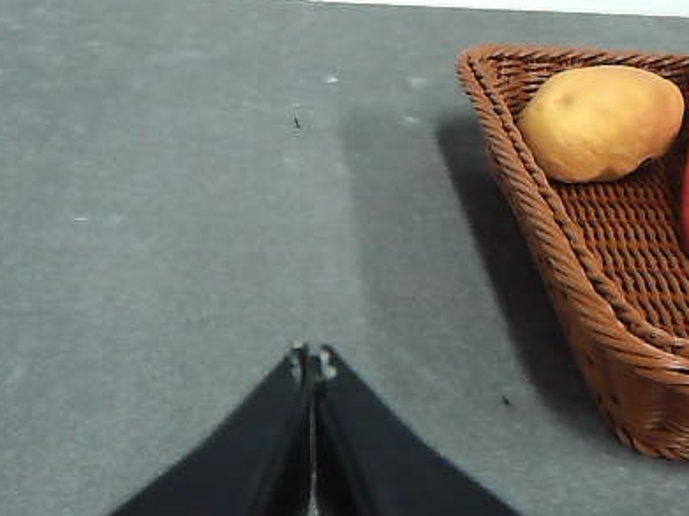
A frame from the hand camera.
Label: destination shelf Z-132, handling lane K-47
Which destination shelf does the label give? The label gives destination shelf Z-132.
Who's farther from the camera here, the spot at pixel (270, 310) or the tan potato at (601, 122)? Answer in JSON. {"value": "tan potato at (601, 122)"}
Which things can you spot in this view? Basket, yellow rounded item, part of something red, gripper fingers, grey surface
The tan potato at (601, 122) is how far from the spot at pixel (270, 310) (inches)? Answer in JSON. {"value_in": 7.8}
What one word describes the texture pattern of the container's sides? Woven
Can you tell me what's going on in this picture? A gripper's dark fingers point over a grey surface, with a brown basket holding a yellowish, rounded item off to the right.
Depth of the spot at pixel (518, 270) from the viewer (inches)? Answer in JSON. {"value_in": 15.3}
